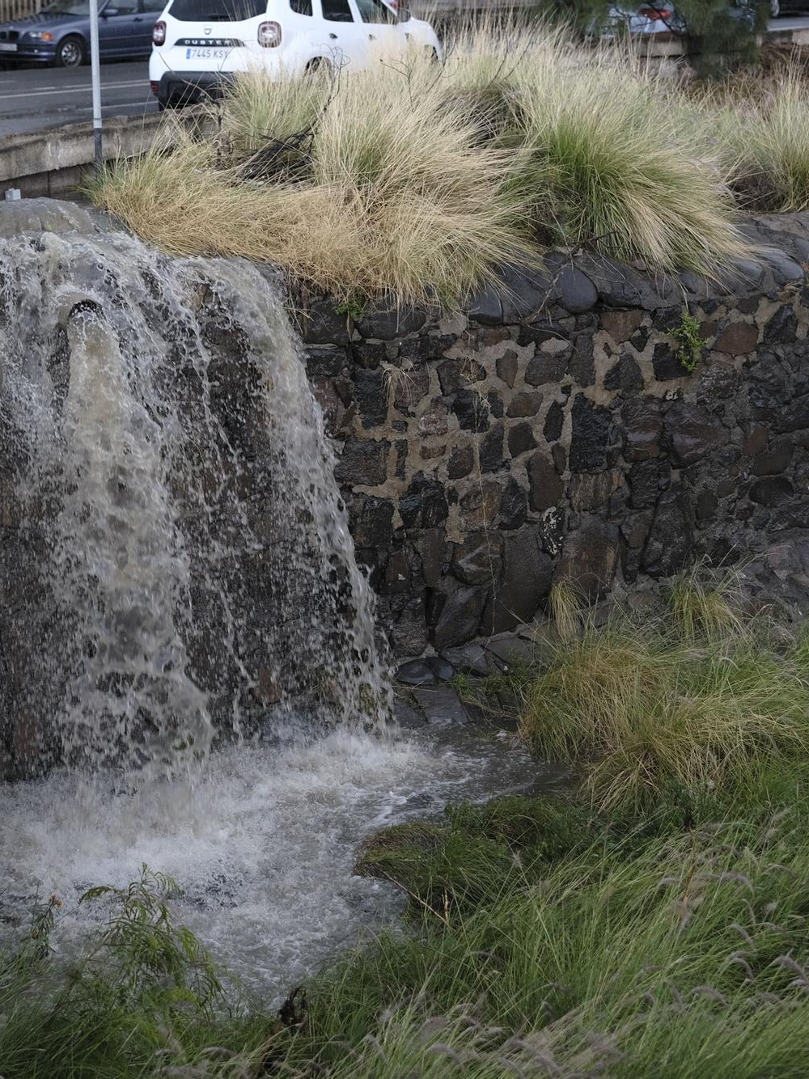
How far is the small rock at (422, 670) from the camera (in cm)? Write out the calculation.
Edge pixels: (395, 677), (453, 666)
Actual size ≈ 30.0 cm
Size in pixels = √((453 - 395)² + (677 - 666)²) = 59 px
Focal length ≈ 1510 px
Distance = focal length · actual size / size in pixels = 1510 · 30.0 / 59 = 767.8 cm
